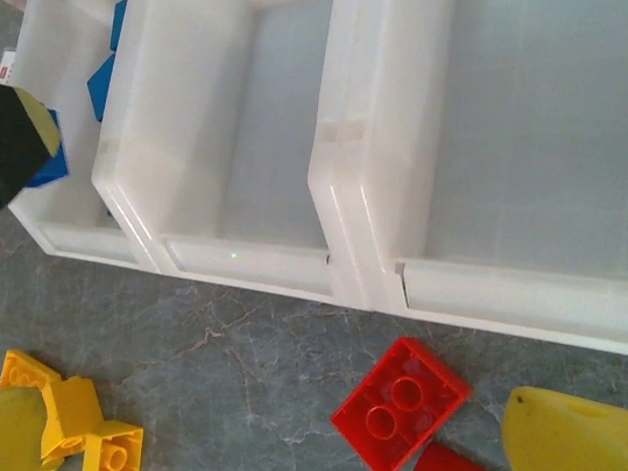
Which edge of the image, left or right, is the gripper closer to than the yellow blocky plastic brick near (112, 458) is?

right

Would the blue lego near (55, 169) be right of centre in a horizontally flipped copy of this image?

yes

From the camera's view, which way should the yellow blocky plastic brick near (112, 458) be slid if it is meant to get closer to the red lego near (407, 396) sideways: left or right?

right

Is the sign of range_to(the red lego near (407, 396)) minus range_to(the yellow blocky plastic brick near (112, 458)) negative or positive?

negative

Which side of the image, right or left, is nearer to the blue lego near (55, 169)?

left

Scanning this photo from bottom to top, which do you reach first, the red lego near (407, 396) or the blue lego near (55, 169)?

the red lego

